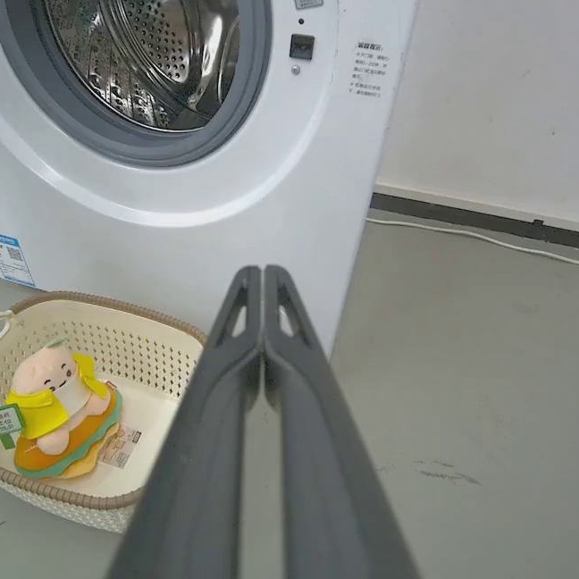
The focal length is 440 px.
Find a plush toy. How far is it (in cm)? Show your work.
Location: (69, 403)
Edge pixels: (20, 413), (121, 401)
Apparent span = sqrt((121 - 20)^2 + (413 - 401)^2) = 102 px
Physical span: about 12.7 cm
Distance = focal length * physical span / apparent span = 440 * 12.7 / 102 = 54.8 cm
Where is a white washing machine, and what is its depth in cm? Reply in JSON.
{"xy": [168, 66], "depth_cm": 84.9}
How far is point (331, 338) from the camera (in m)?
0.619
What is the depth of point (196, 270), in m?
0.620
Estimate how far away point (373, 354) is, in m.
0.740
